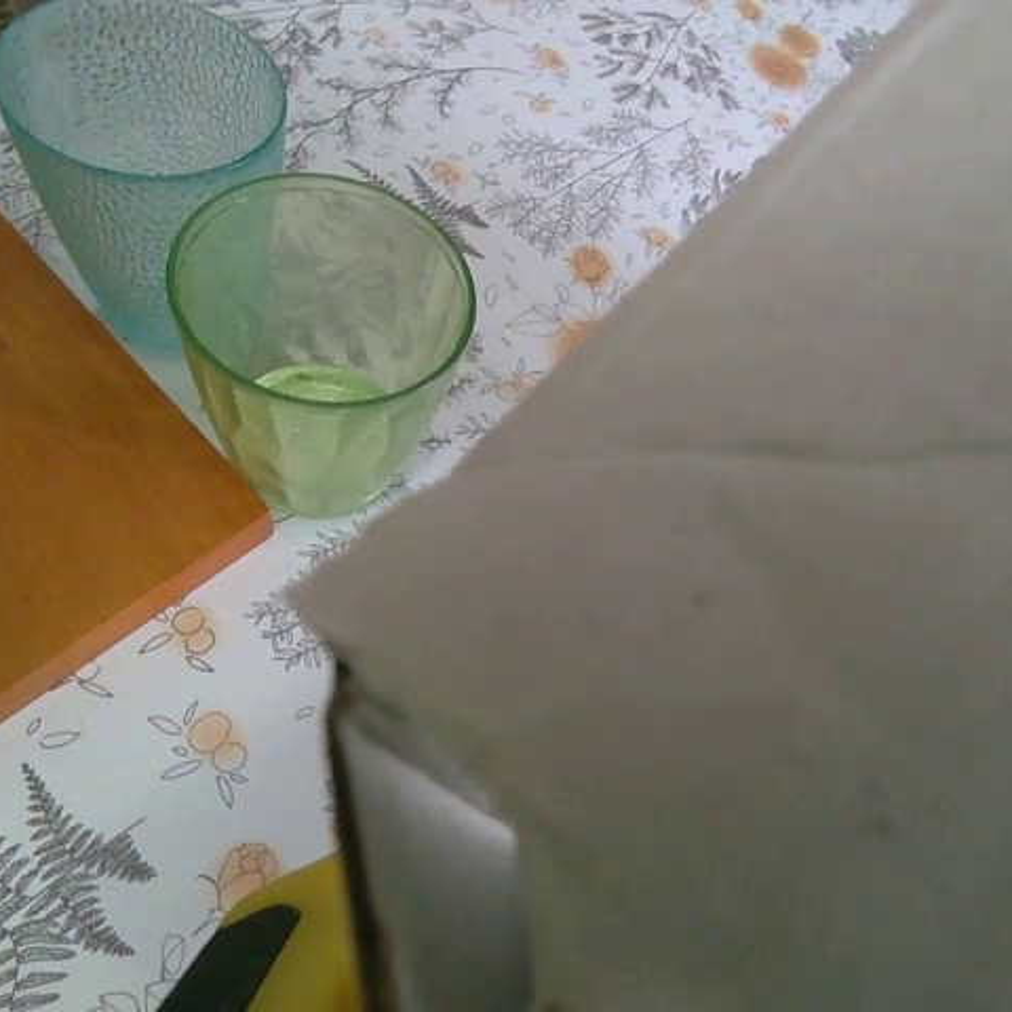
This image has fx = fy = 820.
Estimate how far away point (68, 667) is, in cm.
24.3
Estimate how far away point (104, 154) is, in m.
0.27
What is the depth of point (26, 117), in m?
0.23
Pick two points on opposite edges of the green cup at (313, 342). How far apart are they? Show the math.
Actual span ~ 8.1 cm
Edge pixels: (197, 381), (473, 289)
Span in pixels = sqrt((473 - 197)**2 + (381 - 289)**2) = 291 px
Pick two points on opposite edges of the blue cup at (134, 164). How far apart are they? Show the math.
Actual span ~ 7.9 cm
Edge pixels: (45, 209), (286, 89)
Span in pixels = sqrt((286 - 45)**2 + (209 - 89)**2) = 269 px
